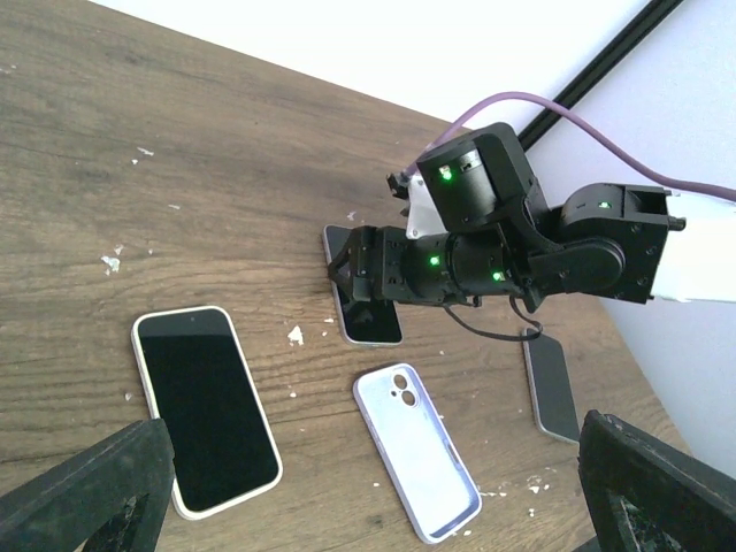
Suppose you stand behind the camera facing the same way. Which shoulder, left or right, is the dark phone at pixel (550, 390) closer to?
right
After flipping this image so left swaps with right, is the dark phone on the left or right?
left
